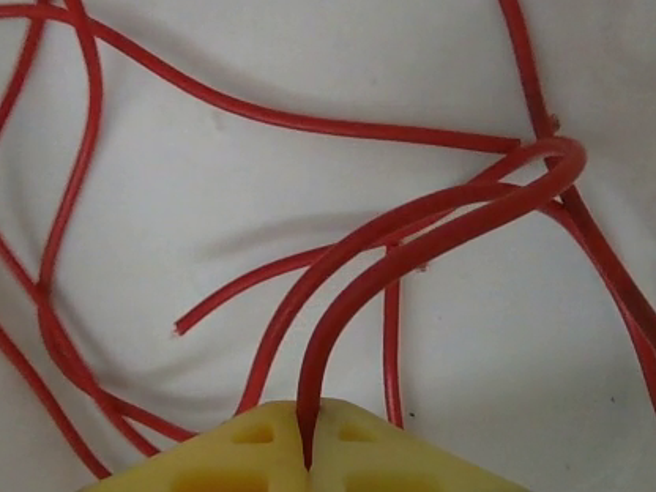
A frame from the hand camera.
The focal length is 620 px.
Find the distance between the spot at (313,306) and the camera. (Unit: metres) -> 0.139 m
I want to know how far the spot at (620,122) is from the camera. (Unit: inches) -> 4.5 in
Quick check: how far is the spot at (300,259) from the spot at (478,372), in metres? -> 0.045 m
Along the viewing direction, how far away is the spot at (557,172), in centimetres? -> 9.8 cm
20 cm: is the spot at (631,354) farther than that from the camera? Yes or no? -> No
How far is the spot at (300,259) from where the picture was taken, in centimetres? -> 13.6 cm
